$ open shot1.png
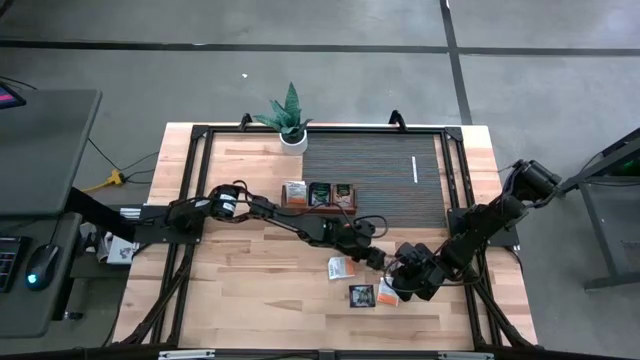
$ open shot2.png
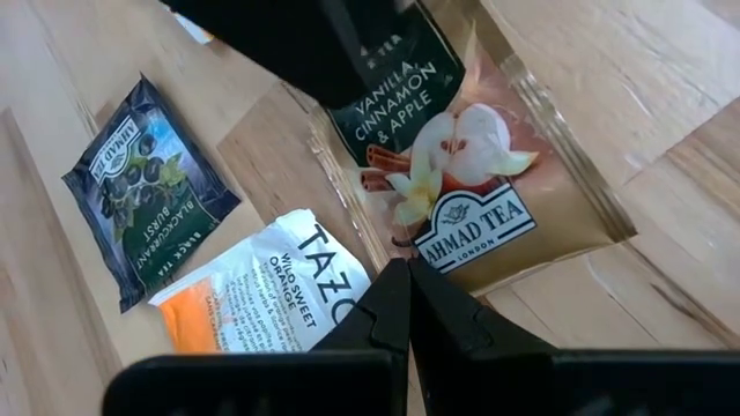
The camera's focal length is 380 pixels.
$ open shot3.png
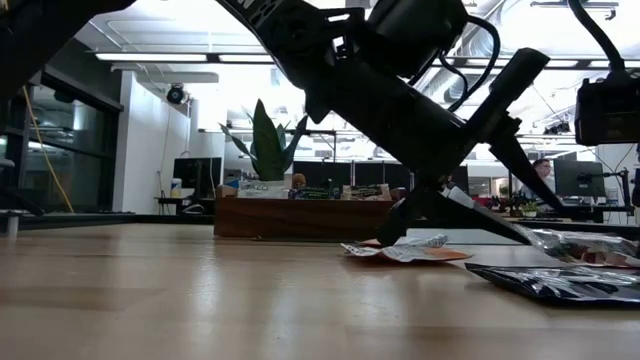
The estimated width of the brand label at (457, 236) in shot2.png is 0.8 in.
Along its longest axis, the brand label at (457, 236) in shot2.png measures 1.2 in.
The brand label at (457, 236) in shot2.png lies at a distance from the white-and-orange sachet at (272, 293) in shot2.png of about 2.4 in.
